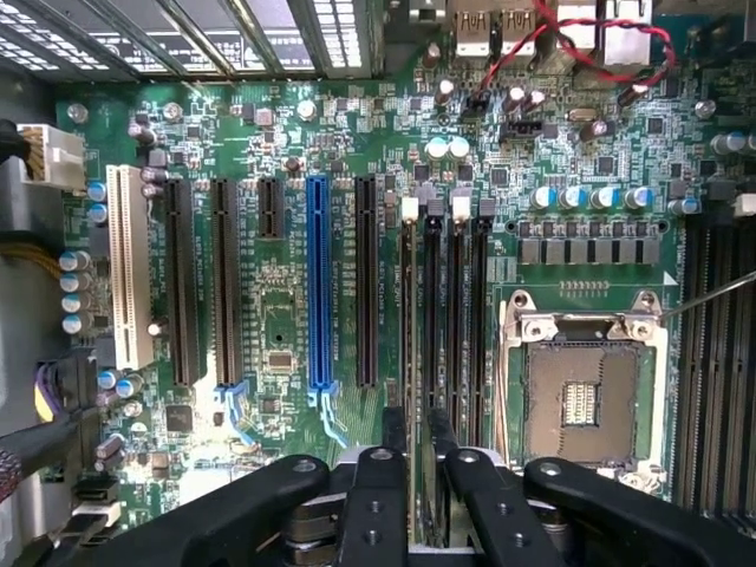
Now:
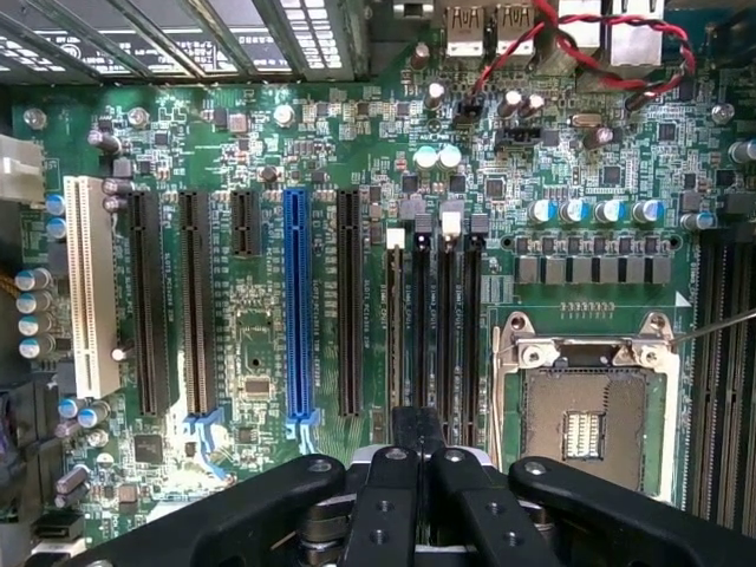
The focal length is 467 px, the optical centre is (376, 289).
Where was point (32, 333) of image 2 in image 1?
[75, 310]
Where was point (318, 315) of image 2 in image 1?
[337, 294]
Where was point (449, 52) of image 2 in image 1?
[459, 52]
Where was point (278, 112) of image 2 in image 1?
[301, 107]
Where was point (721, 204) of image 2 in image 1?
[704, 192]
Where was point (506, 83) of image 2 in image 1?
[509, 81]
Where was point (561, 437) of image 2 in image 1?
[560, 406]
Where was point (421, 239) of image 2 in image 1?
[432, 222]
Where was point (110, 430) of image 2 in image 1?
[144, 401]
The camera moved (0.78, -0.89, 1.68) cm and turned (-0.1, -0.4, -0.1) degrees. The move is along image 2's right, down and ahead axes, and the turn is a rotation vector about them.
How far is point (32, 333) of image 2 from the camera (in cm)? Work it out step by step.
Same point in image 1: (75, 310)
Lens distortion: small
Without the rotation = (75, 310) rotated by (0.1, 0.4, 0.1) degrees = (80, 309)
Parallax in x = 80 − 32 = 48 px
Pixels from centre = 80 − 376 = -296 px
Depth = (focal length × move right − pixels from centre × move ahead) ÷ parallax = (467 × 0.78 − (-296) × 1.68) ÷ 48 = (364.26 − (-497.28)) ÷ 48 = 861.54 ÷ 48 = 17.9 cm
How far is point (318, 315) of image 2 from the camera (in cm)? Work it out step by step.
Same point in image 1: (337, 294)
Lens distortion: small
Without the rotation = (337, 294) rotated by (0.1, 0.4, 0.1) degrees = (340, 293)
Parallax in x = 340 − 318 = 22 px
Pixels from centre = 340 − 376 = -36 px
Depth = (focal length × move right − pixels from centre × move ahead) ÷ parallax = (467 × 0.78 − (-36) × 1.68) ÷ 22 = (364.26 − (-60.48)) ÷ 22 = 424.74 ÷ 22 = 19.3 cm
